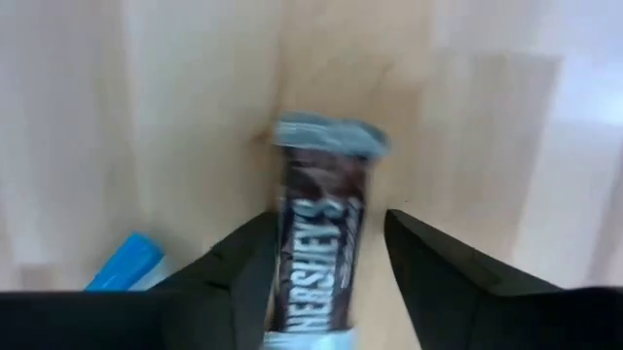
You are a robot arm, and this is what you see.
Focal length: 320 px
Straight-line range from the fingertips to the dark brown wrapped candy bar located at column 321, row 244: 0.9 in.
